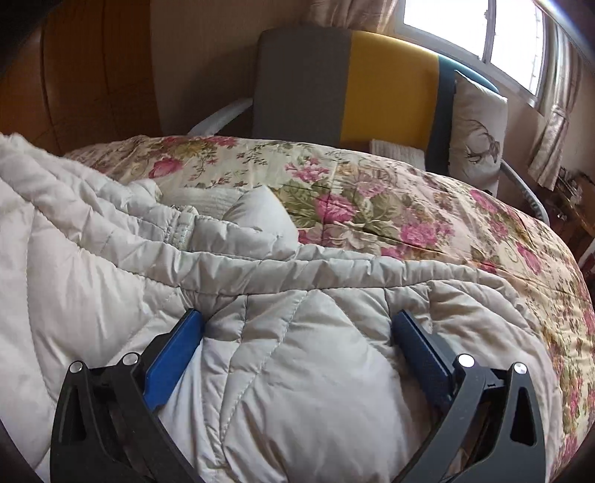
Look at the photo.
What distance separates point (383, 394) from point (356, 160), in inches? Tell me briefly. Approximately 13.7 inches.
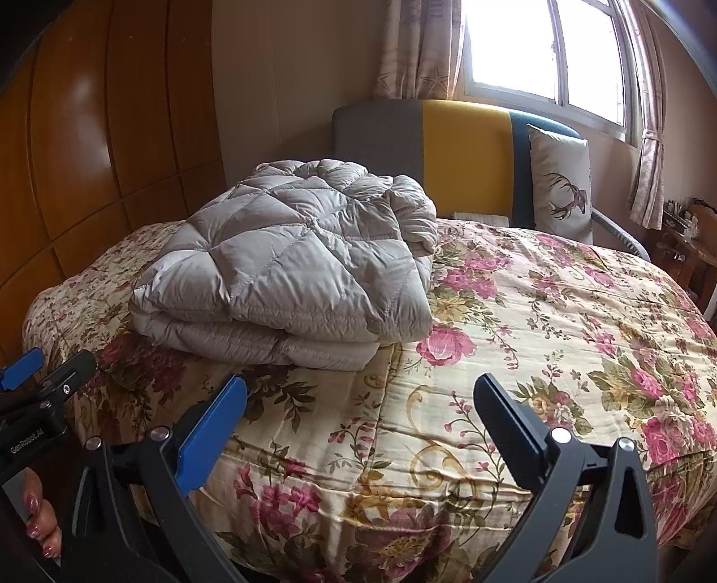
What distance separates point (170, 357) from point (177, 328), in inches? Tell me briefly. Approximately 3.2 inches.
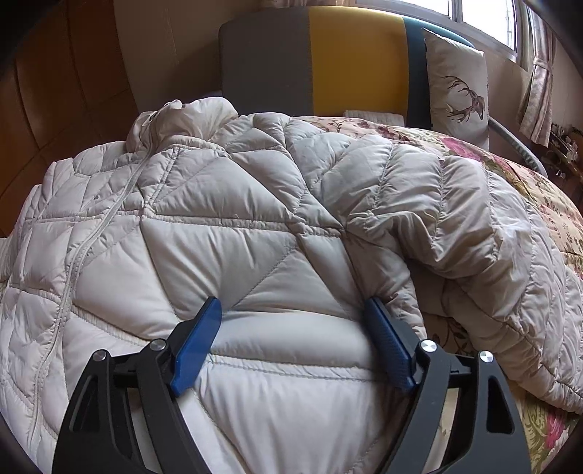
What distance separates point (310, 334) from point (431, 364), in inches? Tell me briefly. Approximately 2.1 inches.
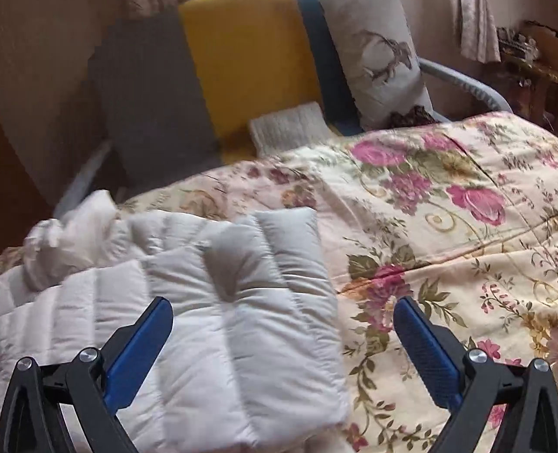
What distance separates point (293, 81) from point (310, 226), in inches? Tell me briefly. Approximately 30.3 inches.
